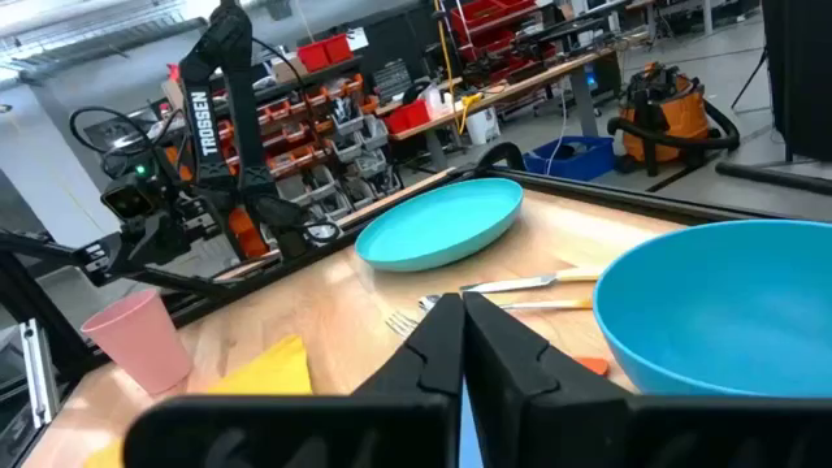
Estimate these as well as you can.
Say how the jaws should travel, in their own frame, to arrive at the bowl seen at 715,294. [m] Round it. right by 0.19 m, then down by 0.08 m, then forward by 0.15 m
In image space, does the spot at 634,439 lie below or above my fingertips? below
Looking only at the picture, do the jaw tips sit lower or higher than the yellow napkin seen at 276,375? higher
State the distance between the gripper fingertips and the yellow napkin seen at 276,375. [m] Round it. 0.37 m
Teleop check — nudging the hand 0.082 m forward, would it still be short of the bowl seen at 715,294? yep
